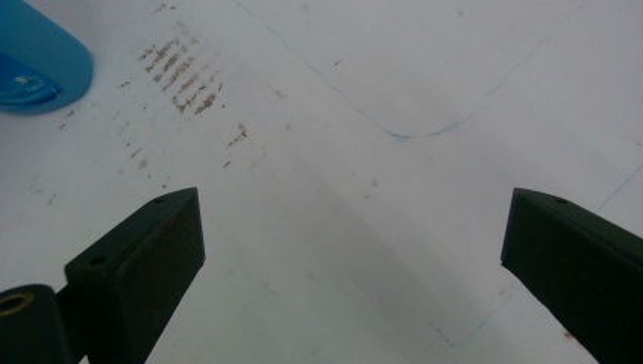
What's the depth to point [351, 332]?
Approximately 15.4 centimeters
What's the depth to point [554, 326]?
Approximately 13.8 centimeters
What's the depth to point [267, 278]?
Approximately 16.9 centimeters
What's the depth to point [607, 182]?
Approximately 14.9 centimeters
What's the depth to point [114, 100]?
Approximately 22.2 centimeters
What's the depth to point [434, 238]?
Approximately 15.8 centimeters
